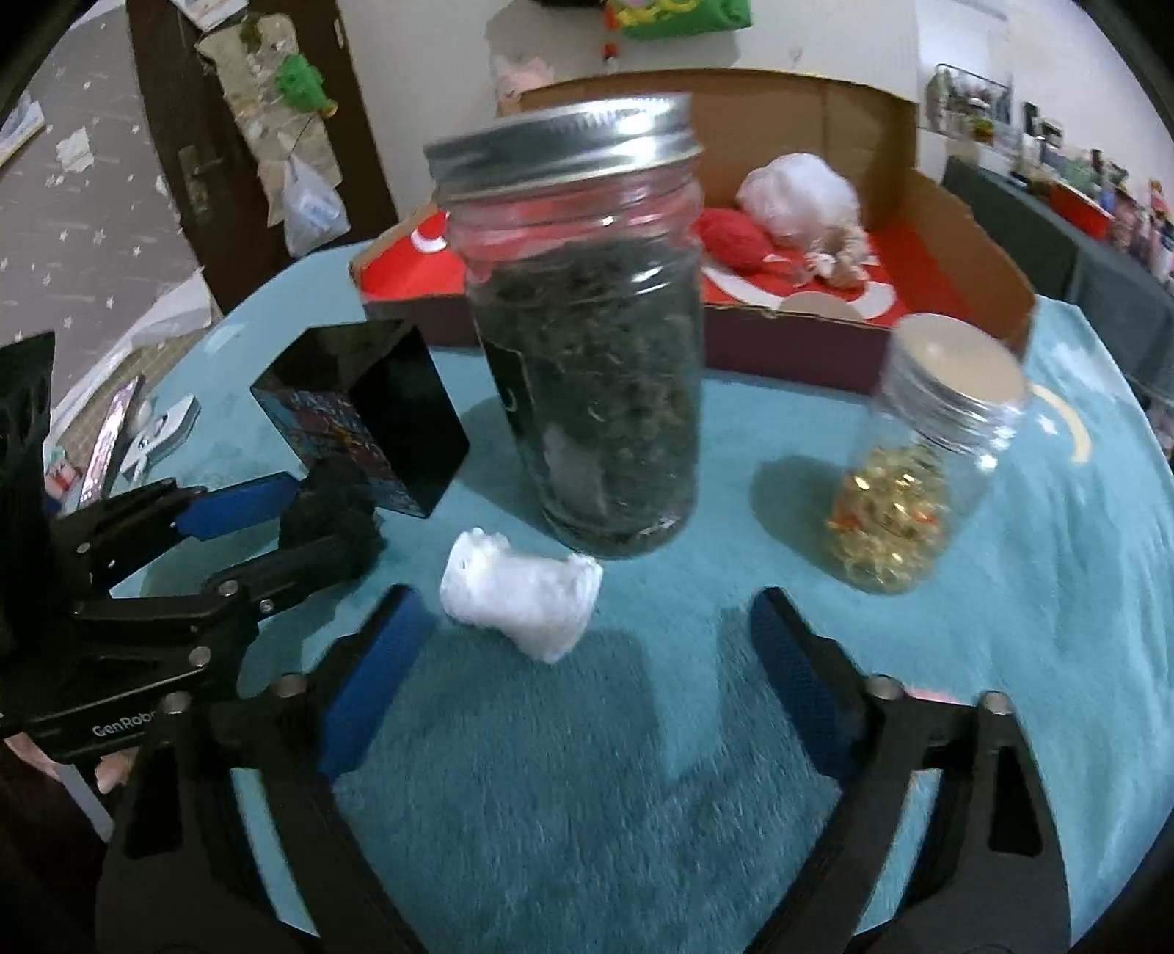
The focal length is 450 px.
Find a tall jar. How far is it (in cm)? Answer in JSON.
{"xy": [572, 210], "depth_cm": 6.7}
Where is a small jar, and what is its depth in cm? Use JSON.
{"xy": [952, 395], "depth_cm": 7.1}
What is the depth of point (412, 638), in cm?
10.2
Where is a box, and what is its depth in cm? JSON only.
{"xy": [360, 392], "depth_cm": 12.6}
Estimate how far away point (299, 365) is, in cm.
14.1
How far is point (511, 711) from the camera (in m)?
0.12
